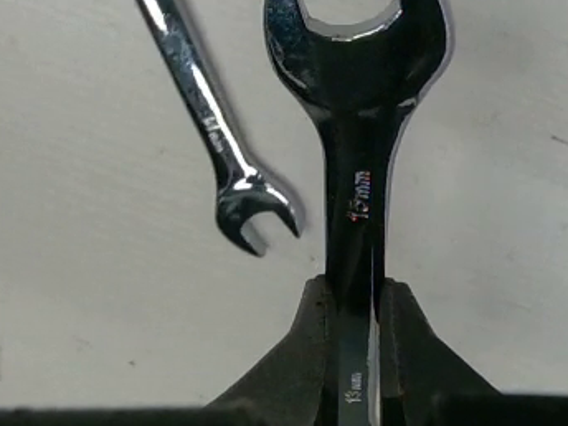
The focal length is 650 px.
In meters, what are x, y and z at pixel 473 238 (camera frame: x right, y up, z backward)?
(0.062, -0.008, -0.207)

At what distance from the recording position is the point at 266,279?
9.35 inches

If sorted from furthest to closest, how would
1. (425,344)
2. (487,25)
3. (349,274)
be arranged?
(487,25) → (349,274) → (425,344)

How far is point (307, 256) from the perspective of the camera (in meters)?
0.227

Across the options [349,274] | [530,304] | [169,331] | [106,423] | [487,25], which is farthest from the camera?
[169,331]

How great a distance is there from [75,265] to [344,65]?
0.578 ft

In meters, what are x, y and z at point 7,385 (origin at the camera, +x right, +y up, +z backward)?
(-0.122, -0.076, -0.307)

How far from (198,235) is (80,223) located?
0.045 metres

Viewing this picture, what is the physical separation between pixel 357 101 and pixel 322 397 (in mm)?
52

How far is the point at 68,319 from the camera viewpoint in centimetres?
27.4

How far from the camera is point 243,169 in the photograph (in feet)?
0.695

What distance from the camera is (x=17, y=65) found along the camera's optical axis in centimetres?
21.4

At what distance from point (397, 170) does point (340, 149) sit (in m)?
0.088

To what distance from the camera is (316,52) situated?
110 millimetres

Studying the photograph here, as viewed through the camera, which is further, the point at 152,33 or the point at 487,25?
the point at 152,33

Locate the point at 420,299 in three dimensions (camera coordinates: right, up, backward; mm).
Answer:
(48, -31, -226)

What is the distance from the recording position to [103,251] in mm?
249

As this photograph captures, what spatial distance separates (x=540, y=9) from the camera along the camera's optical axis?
0.540ft

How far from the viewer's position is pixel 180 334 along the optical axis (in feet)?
0.863

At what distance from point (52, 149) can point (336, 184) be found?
0.140 meters

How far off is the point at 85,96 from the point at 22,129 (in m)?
0.029

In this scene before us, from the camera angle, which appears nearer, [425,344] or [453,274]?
[425,344]

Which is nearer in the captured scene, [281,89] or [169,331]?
[281,89]
